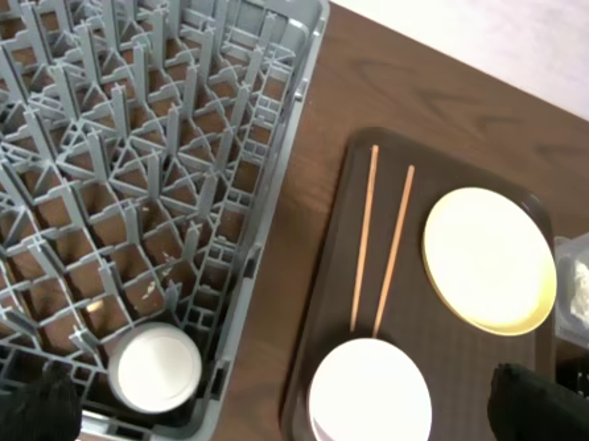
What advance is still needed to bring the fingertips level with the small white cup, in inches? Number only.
6.3
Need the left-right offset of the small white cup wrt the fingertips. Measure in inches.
left by 3.3
